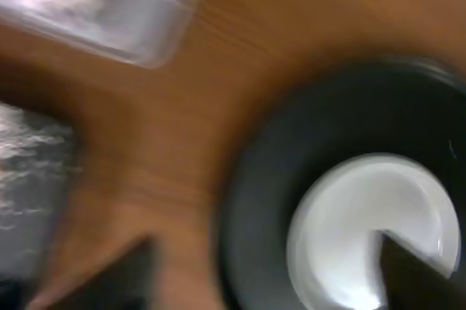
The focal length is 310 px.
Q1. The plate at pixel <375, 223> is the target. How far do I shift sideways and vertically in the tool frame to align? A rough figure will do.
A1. Go 5 in right and 6 in down.

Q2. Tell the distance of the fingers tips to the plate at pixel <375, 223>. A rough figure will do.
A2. The gap is 11 in.

